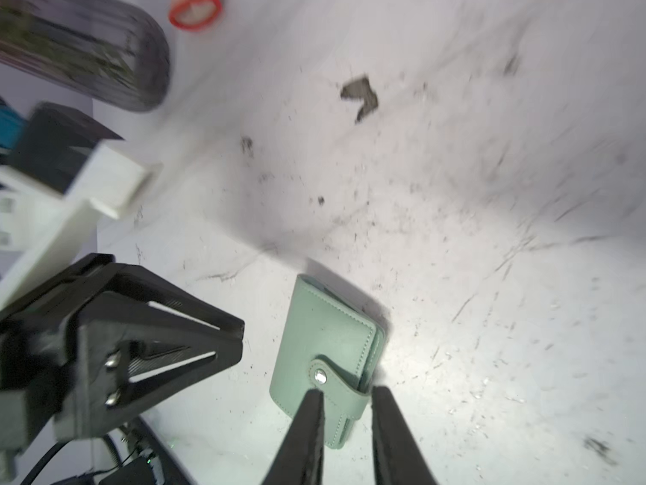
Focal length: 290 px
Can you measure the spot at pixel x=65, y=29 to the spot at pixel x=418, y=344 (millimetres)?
approx. 405 millimetres
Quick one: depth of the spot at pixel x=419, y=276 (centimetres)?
approx. 18 centimetres
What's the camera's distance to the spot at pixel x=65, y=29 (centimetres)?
approx. 29 centimetres
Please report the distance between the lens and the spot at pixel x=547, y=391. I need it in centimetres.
approx. 14 centimetres
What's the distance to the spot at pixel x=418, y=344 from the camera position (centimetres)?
approx. 18 centimetres
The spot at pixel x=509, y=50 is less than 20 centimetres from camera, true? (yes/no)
yes
